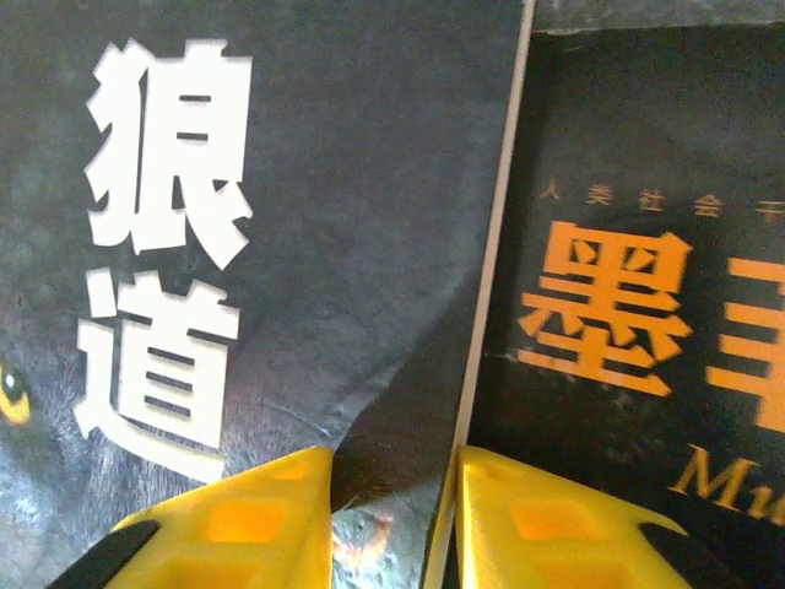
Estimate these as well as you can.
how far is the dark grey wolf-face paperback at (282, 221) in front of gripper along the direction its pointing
Roughly 2.3 cm
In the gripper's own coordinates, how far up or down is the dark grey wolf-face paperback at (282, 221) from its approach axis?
Up 4.3 cm
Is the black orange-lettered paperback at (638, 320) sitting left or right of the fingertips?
Right
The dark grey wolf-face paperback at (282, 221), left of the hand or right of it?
Left
